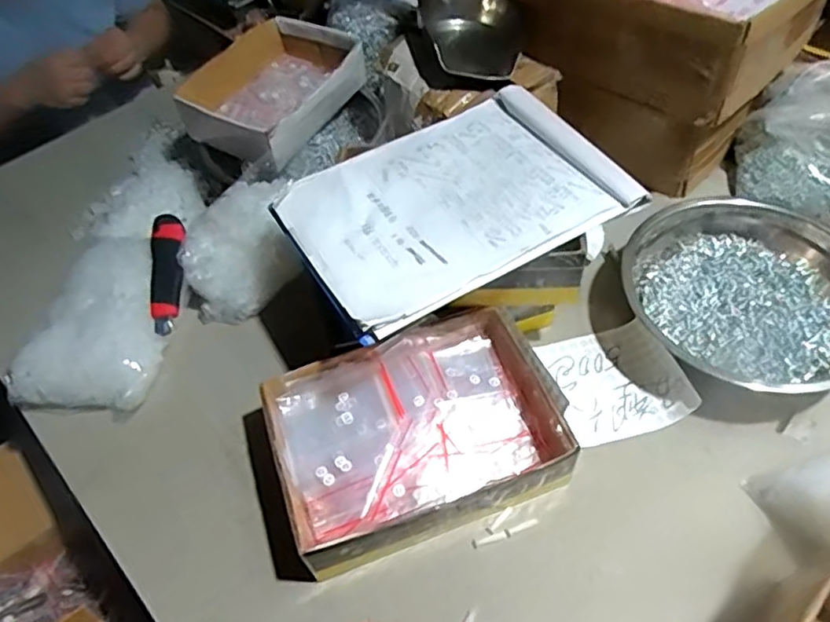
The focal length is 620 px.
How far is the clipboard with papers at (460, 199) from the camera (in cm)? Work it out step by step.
Endpoints: (312, 276), (582, 137)
Real size ≈ 29.6 cm
Size in pixels = √((582 − 312)² + (276 − 137)²) = 304 px
Depth = focal length × real size ÷ size in pixels = 620 × 29.6 ÷ 304 = 60.4 cm
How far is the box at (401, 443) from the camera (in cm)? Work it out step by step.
Endpoints: (285, 505), (567, 400)
Real size ≈ 28.2 cm
Size in pixels = √((567 − 285)² + (505 − 400)²) = 301 px
Depth = focal length × real size ÷ size in pixels = 620 × 28.2 ÷ 301 = 58.1 cm
